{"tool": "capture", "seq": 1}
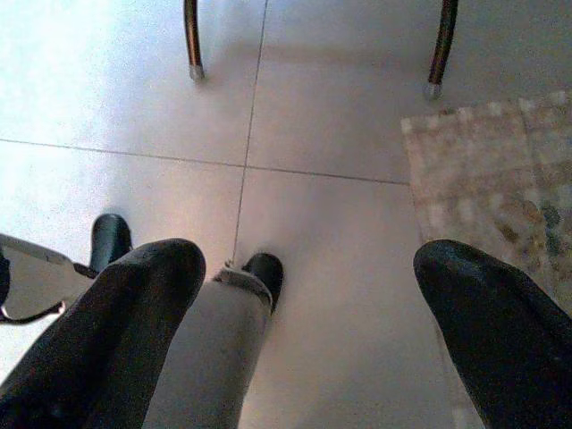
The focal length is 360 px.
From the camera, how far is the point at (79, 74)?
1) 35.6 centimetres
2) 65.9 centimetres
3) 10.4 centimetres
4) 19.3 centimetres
2
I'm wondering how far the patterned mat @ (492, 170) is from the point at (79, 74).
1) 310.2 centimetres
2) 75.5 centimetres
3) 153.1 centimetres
2
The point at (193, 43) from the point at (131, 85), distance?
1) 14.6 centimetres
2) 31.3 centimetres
1
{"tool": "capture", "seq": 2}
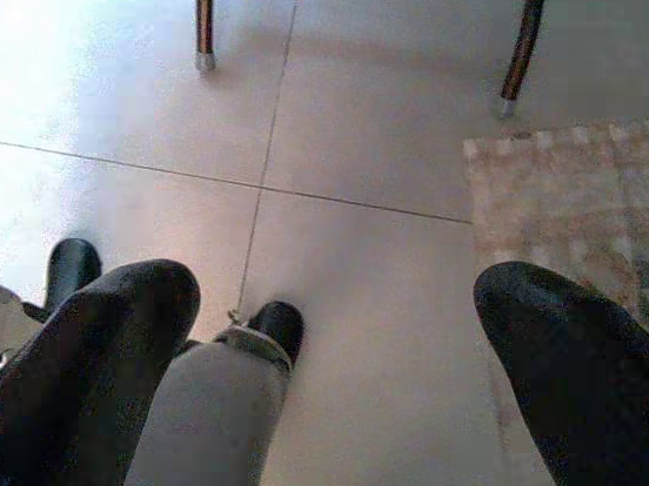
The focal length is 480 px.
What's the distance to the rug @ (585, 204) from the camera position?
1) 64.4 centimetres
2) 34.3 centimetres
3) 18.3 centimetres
1
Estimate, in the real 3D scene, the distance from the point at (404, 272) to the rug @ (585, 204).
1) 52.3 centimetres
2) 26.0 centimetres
2
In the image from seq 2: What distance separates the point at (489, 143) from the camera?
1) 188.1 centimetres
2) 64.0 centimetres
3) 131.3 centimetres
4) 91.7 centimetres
2
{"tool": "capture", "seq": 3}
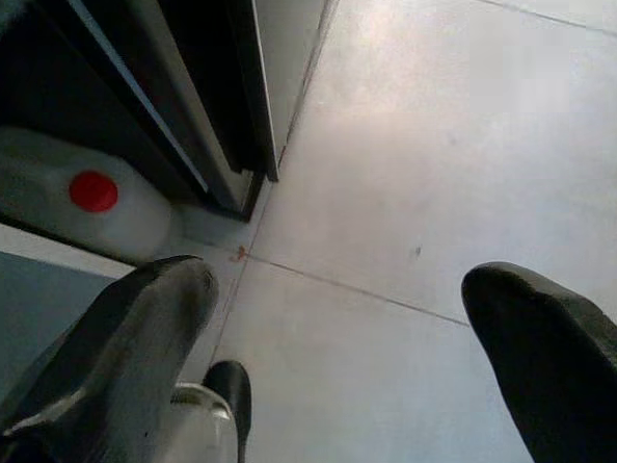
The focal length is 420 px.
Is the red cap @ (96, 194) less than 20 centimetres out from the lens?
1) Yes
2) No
2
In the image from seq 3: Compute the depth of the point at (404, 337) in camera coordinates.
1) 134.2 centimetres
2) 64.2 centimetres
2
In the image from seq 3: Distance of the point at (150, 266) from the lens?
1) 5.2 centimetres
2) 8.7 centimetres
2
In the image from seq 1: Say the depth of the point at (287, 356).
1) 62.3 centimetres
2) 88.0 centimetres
1
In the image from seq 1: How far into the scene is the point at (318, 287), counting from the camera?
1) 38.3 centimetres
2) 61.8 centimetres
2
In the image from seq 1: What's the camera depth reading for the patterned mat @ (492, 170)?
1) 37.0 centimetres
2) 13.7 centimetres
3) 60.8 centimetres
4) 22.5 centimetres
3
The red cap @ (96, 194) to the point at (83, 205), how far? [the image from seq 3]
1.7 centimetres
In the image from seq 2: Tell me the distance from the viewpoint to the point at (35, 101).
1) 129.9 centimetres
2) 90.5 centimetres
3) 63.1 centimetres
3
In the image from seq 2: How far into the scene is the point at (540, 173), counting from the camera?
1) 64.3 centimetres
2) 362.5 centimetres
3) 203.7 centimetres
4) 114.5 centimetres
1
